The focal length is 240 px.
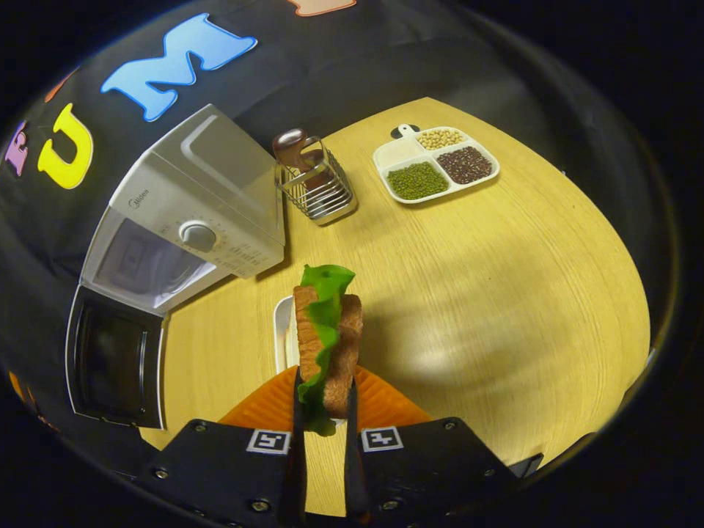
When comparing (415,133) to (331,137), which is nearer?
(415,133)

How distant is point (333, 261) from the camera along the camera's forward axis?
290 millimetres

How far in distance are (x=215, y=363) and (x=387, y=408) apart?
34.0 centimetres

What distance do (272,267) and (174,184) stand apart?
205 mm

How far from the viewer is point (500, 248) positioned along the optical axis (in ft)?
0.655

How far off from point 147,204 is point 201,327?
0.302 meters

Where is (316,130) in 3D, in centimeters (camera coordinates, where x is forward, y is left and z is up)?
(45.8, 7.1, 35.0)

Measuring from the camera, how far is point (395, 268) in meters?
0.246

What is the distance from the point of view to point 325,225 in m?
0.325

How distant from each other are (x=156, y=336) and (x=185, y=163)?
47.8 cm

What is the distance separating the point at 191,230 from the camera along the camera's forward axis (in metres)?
0.211

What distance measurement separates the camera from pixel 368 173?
33.2 cm

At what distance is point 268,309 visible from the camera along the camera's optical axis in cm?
30.7

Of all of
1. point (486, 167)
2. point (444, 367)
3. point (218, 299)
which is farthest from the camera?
point (218, 299)

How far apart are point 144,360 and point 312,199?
0.546 metres

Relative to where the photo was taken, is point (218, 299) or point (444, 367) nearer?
point (444, 367)

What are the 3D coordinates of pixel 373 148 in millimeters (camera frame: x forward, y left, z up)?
(358, -43, 224)

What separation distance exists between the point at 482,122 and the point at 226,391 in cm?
64.0

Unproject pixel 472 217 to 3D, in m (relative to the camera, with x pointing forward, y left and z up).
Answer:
(0.228, -0.133, 0.057)

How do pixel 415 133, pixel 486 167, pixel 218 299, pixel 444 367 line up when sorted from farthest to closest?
pixel 218 299, pixel 415 133, pixel 486 167, pixel 444 367

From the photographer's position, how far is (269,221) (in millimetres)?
306

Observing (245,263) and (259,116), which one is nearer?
(245,263)

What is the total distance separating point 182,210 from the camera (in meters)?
0.192
